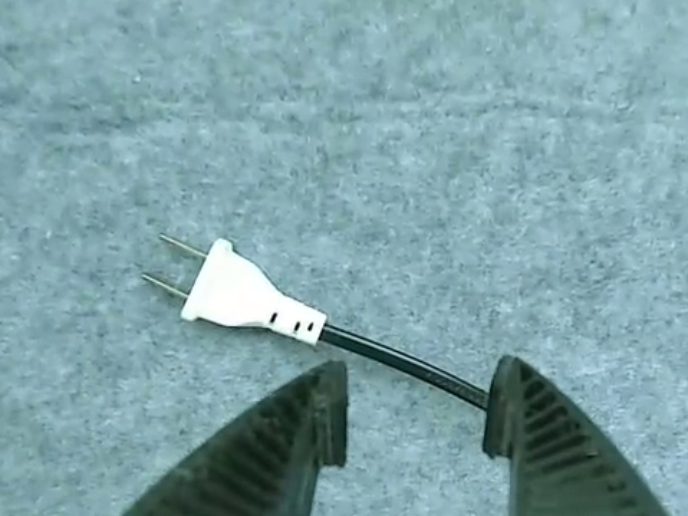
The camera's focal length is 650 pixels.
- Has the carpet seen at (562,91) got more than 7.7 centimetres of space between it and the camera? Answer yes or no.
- Yes.
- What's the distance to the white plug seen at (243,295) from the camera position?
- 18.6 centimetres.
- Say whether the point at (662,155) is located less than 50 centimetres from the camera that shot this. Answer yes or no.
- Yes.
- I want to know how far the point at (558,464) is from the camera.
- 9.5 centimetres.
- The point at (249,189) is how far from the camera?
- 19.2 centimetres.
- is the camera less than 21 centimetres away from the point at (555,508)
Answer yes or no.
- Yes.
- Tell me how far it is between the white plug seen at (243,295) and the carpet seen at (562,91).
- 11.2 centimetres.
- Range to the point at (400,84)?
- 18.9 centimetres.
